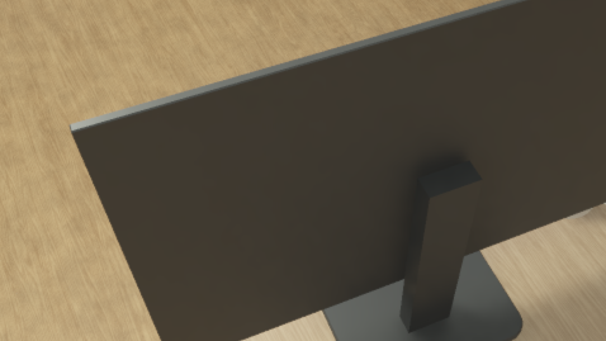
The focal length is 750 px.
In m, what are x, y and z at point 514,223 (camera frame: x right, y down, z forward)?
(0.239, 0.060, 0.839)

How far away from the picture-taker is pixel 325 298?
0.800 metres

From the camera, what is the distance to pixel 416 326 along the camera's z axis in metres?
0.881

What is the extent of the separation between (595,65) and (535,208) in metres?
0.214

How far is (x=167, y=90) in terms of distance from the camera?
221.7 cm

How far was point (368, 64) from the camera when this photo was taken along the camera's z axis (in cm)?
55.7

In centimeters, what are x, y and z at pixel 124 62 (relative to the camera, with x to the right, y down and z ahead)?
(-53.0, -32.1, 229.8)

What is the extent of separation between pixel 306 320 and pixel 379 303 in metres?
0.092

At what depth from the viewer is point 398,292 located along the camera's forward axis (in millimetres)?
923

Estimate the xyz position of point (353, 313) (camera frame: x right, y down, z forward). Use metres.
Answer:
(0.061, 0.174, 0.907)

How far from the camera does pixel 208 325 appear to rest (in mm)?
749

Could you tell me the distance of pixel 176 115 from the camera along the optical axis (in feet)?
1.722

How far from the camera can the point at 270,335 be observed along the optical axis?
90.5 centimetres

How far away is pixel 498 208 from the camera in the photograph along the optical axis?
799mm
